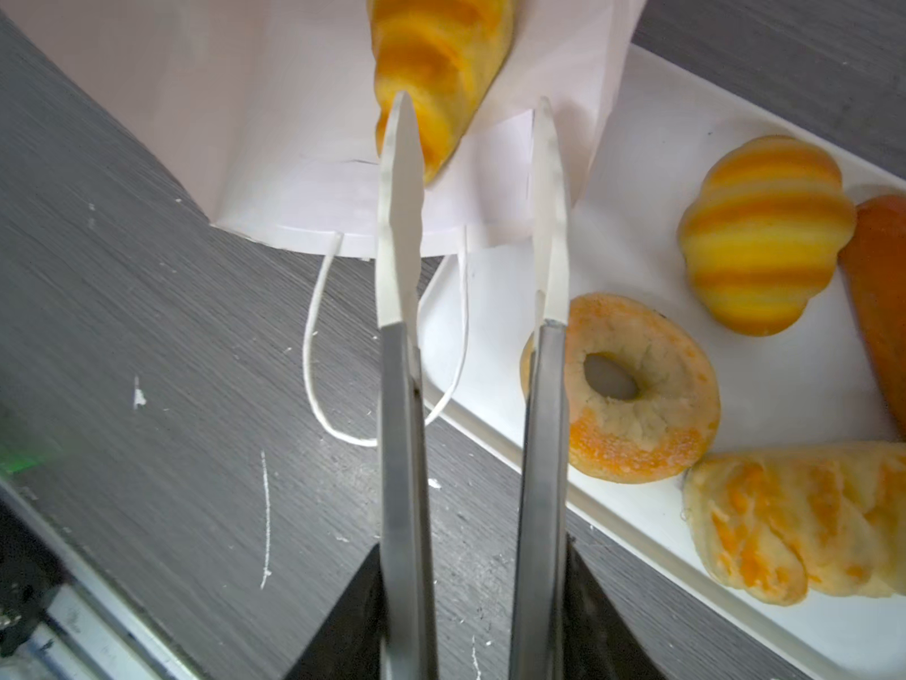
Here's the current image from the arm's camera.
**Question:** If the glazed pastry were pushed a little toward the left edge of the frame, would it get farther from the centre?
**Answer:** no

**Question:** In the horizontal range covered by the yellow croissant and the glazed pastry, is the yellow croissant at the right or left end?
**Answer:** left

